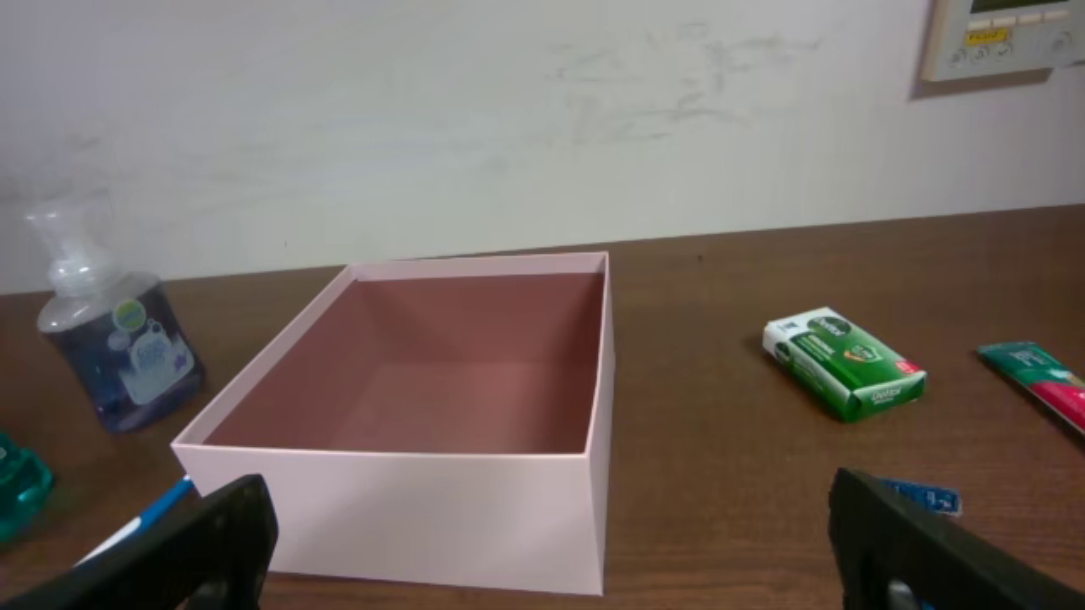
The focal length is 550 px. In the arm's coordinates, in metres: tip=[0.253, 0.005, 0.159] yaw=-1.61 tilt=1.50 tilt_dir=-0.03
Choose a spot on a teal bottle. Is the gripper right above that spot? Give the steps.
Teal bottle: at (31, 480)
Spot straight below the gripper: below the image
Offset right in the image ≈ -0.351 m
Offset up in the image ≈ 0.186 m
Image right, in the arm's axes = (cos(yaw), sin(yaw)) = (cos(-1.61), sin(-1.61)) = (-0.039, -0.999)
Image up, in the arm's axes = (-sin(yaw), cos(yaw)) = (0.999, -0.039)
Move = offset right · image right + offset up · image up = -0.351 · (-0.039, -0.999) + 0.186 · (0.999, -0.039) = (0.200, 0.343) m
Goal = tip + move = (0.253, 0.005) + (0.200, 0.343) = (0.453, 0.348) m
Distance to move = √(0.200² + 0.343²) = 0.397 m
Lined up (within 0.02 m)? 0.397 ≥ 0.02, so no
